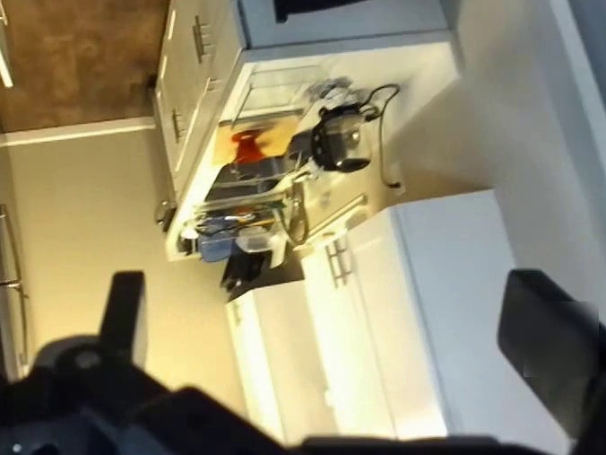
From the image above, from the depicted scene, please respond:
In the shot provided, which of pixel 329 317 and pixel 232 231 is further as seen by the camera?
pixel 232 231

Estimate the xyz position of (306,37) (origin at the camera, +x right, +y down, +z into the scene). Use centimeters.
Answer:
(0.4, -56.6, 198.7)

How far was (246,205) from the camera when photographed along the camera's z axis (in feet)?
12.253

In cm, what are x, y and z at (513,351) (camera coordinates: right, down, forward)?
(4.9, 2.9, 16.4)

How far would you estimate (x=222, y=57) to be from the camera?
2.161 meters

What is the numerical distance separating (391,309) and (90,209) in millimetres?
2960

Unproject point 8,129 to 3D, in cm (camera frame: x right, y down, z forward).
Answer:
(-200.7, -67.3, 426.9)

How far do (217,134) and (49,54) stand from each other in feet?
5.005

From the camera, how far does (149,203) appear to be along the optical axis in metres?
4.541

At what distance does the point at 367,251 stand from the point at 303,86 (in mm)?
582

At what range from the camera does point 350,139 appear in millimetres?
2529

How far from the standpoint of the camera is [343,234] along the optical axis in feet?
7.557

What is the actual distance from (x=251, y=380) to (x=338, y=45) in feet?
8.770

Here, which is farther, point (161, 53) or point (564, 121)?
point (161, 53)

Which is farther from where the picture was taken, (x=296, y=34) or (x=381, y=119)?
(x=381, y=119)

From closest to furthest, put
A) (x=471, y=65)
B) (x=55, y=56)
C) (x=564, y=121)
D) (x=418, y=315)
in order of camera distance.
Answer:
(x=564, y=121) → (x=418, y=315) → (x=471, y=65) → (x=55, y=56)

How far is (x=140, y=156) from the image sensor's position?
460.3 centimetres

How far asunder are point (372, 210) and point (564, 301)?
2.744 m

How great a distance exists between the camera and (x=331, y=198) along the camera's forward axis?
3.276 m

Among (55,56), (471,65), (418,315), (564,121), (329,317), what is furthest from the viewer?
(55,56)

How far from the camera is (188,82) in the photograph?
9.393 feet

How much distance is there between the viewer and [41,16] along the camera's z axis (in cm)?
305.3

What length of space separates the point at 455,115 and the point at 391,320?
690mm
